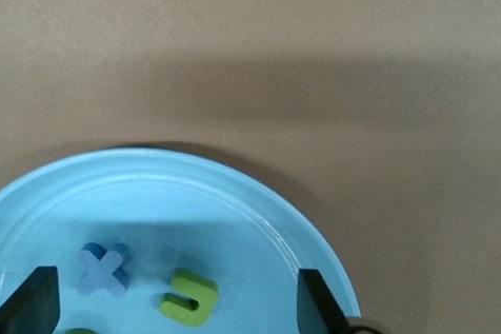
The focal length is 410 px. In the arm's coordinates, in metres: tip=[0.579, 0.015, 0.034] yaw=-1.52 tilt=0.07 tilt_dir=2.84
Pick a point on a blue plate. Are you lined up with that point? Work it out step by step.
Blue plate: pixel (182, 211)
Spot straight below the gripper: (184, 253)
Error right in the image ≈ 0.000 m
Error up in the image ≈ 0.023 m
Image right, in the arm's axes = (cos(yaw), sin(yaw)) = (cos(-1.52), sin(-1.52)) = (0.051, -0.999)
Image up, in the arm's axes = (-sin(yaw), cos(yaw)) = (0.999, 0.051)
Move = error right × image right + error up × image up = 0.000 × (0.051, -0.999) + 0.023 × (0.999, 0.051) = (0.023, 0.001) m
New position = tip + move = (0.579, 0.015) + (0.023, 0.001) = (0.602, 0.016) m
Length of the move = √(0.023² + 0.001²) = 0.023 m
Lined up (within 0.02 m)? 0.023 ≥ 0.02, so no
